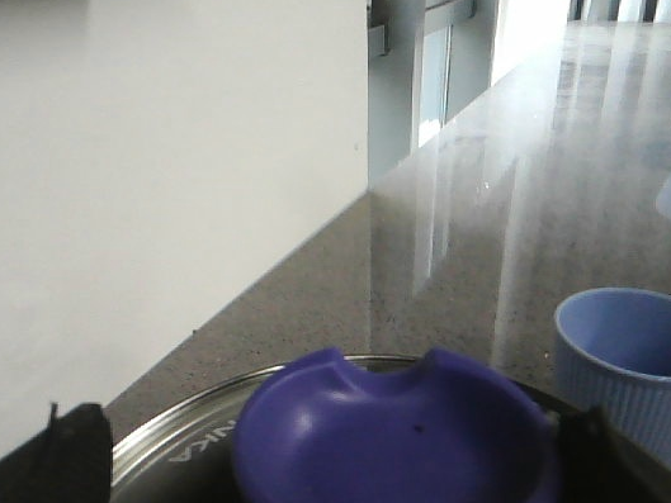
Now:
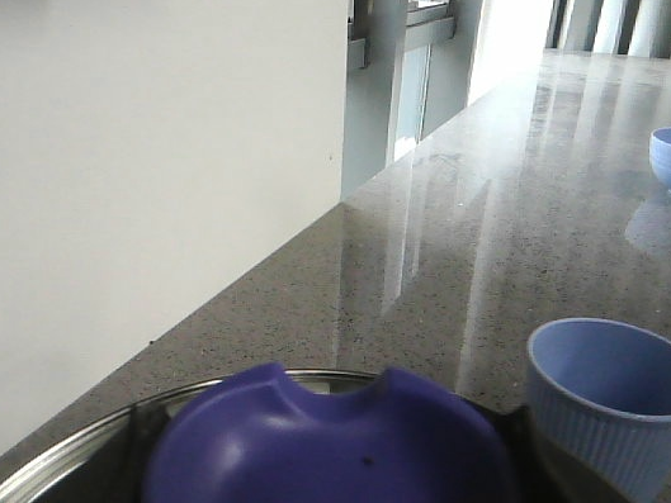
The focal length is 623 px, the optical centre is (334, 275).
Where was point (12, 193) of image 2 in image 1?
[62, 195]
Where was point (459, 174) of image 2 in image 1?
[485, 155]
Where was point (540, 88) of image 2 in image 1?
[565, 62]
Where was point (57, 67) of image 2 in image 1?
[97, 76]
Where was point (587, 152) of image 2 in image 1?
[614, 125]
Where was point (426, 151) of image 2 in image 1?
[451, 135]
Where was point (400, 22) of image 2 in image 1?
[419, 5]
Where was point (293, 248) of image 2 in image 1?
[324, 236]
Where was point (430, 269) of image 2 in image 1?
[459, 249]
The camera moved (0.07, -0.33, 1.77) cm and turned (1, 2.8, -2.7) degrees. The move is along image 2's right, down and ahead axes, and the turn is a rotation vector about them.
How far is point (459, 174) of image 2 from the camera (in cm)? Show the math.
Match in image 1: (485, 155)
Lens distortion: small
Without the rotation = (485, 155) rotated by (-1, -2.8, 2.7) degrees = (458, 174)
Shift in x = 458 − 459 = -1 px, too small to triangulate
Depth ≈ 88.7 cm
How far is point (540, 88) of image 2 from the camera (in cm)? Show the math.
Match in image 1: (565, 62)
Lens distortion: small
Without the rotation = (565, 62) rotated by (-1, -2.8, 2.7) degrees = (539, 88)
Shift in x = 539 − 540 = -1 px, too small to triangulate
Depth ≈ 149.5 cm
